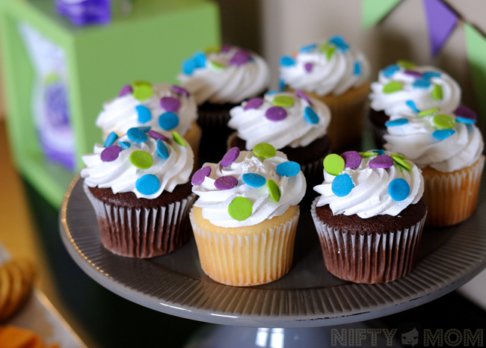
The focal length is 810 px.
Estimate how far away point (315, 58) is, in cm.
60.7
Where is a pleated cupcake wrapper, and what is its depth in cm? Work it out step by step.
Pixel: (368, 252)
Edges: (321, 246), (416, 255)
Span in pixels = √((416 - 321)² + (255 - 246)²) = 95 px
Actual span ≈ 5.4 cm
Distance from the camera = focal length × actual span / span in pixels = 810 × 5.4 / 95 = 46.0 cm
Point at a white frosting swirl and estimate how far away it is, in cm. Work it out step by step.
Pixel: (130, 173)
Edges: (81, 172), (193, 163)
Span in pixels = √((193 - 81)² + (172 - 163)²) = 112 px
Actual span ≈ 6.8 cm
Distance from the camera = focal length × actual span / span in pixels = 810 × 6.8 / 112 = 49.2 cm
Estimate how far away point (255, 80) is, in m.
0.632
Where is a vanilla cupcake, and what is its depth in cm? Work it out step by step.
Pixel: (247, 215)
Edges: (235, 285), (261, 143)
Span in pixels = √((261 - 235)² + (285 - 143)²) = 144 px
Actual span ≈ 8.4 cm
Distance from the camera = focal length × actual span / span in pixels = 810 × 8.4 / 144 = 47.2 cm
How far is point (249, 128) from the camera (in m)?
0.534
